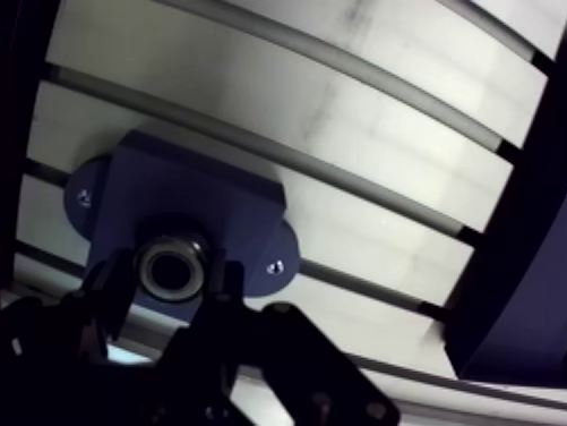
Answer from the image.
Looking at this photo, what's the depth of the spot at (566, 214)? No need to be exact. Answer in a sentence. The spot at (566, 214) lies at roughly 210 millimeters from the camera.
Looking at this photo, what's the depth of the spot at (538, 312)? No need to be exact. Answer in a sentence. The spot at (538, 312) lies at roughly 239 millimeters from the camera.
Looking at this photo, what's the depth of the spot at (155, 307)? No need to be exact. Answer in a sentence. The spot at (155, 307) lies at roughly 194 millimeters from the camera.
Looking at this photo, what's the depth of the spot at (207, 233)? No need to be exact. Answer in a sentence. The spot at (207, 233) lies at roughly 182 millimeters from the camera.
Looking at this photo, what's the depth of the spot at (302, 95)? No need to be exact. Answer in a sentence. The spot at (302, 95) lies at roughly 185 millimeters from the camera.
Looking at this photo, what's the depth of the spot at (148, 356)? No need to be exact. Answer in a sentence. The spot at (148, 356) lies at roughly 229 millimeters from the camera.
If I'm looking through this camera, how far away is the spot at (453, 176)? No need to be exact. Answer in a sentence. By my estimate, the spot at (453, 176) is 204 millimeters from the camera.
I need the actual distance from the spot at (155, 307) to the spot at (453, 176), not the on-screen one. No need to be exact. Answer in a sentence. Taking depth into account, the spot at (155, 307) and the spot at (453, 176) are 158 millimeters apart.
